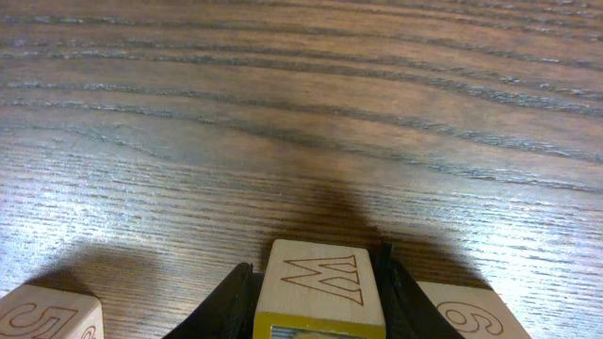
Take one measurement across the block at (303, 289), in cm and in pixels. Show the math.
Actual size ≈ 2.9 cm
Edge pixels: (261, 289), (376, 289)
Size in the image = 376 − 261 = 115 px
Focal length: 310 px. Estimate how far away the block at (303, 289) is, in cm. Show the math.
Distance from the camera = focal length × actual size ÷ size in the image = 310 × 2.9 ÷ 115 = 7.8 cm
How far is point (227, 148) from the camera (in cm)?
8.8
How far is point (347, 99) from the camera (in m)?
0.08
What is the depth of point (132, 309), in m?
0.11
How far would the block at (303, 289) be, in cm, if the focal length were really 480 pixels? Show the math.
Distance from the camera = focal length × actual size ÷ size in the image = 480 × 2.9 ÷ 115 = 12.1 cm
